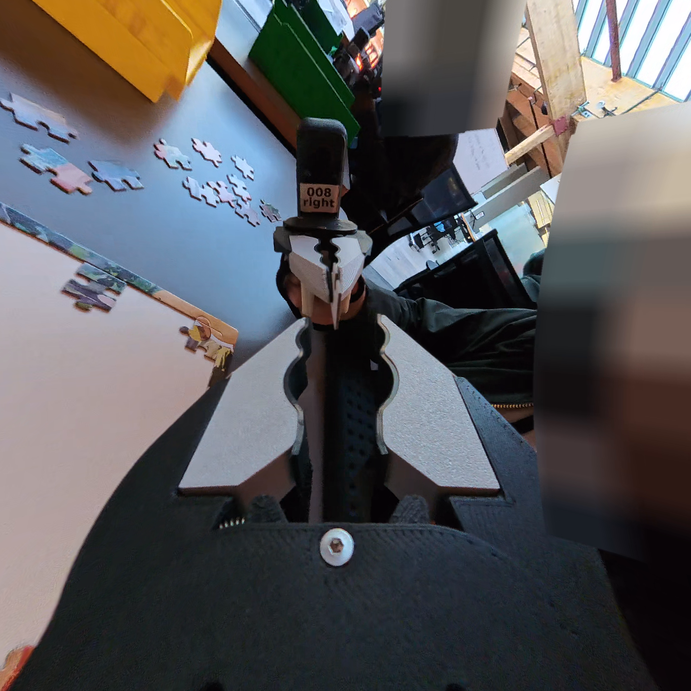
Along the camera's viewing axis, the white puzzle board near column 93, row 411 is 20.4 cm out.
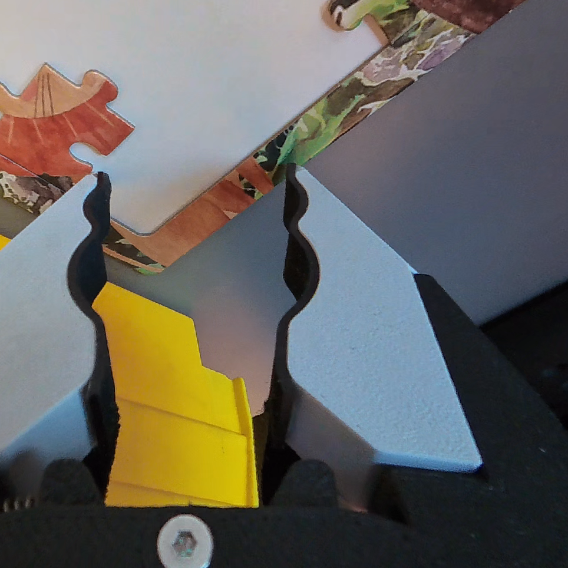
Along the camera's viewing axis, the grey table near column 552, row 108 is 16.2 cm out.
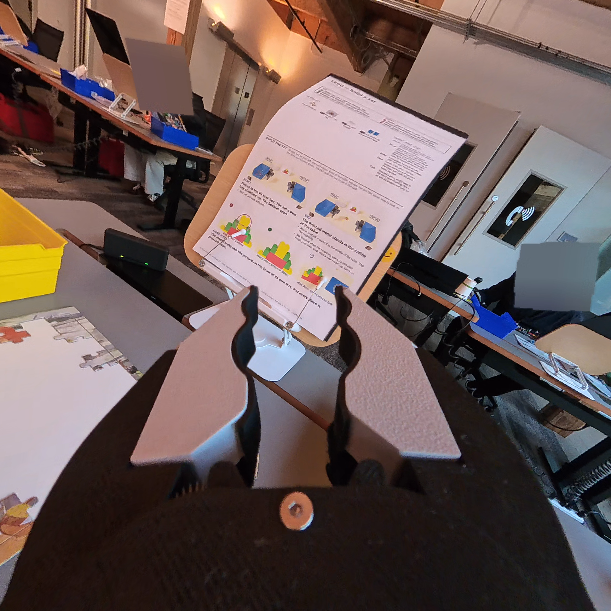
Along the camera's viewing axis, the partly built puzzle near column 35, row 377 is 35.3 cm out.
